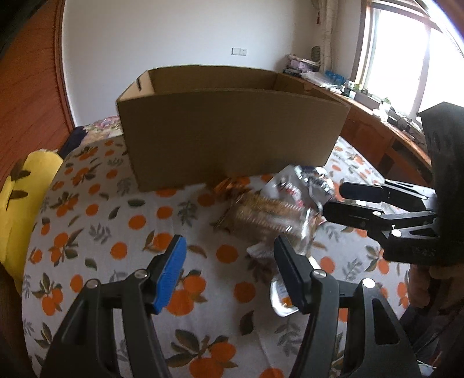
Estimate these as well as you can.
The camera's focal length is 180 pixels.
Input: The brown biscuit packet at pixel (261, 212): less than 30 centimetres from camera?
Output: Yep.
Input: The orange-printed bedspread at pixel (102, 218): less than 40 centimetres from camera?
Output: Yep.
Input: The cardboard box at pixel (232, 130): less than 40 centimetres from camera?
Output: Yep.
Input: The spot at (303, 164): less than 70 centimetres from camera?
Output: Yep.
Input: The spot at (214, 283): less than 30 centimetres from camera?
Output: Yep.
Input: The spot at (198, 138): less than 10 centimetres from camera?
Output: Nope.
